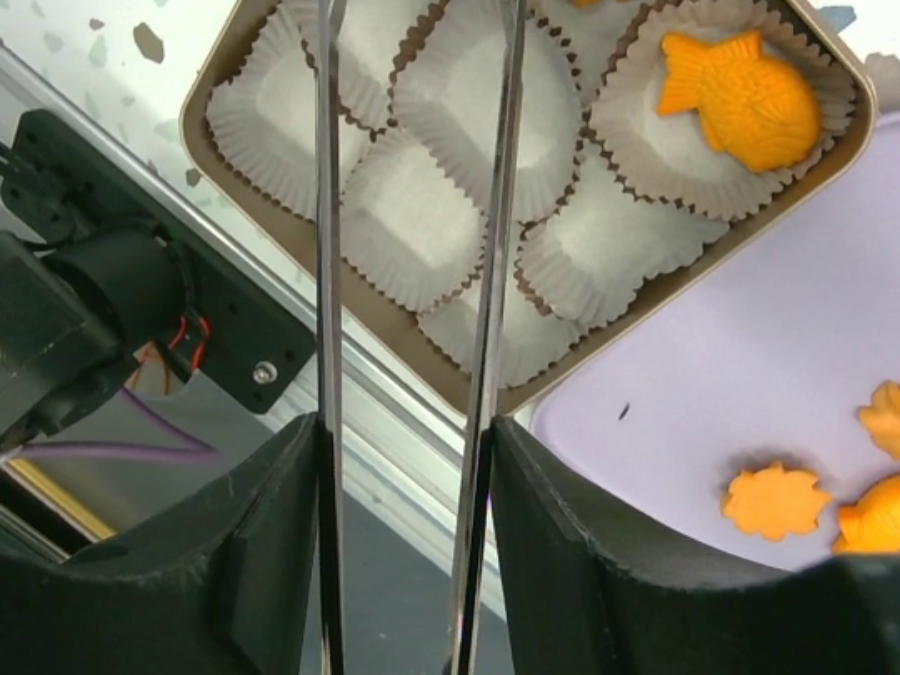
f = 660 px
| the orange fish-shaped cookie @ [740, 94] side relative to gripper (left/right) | right |
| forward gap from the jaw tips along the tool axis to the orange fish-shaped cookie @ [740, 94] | 13.0 cm |
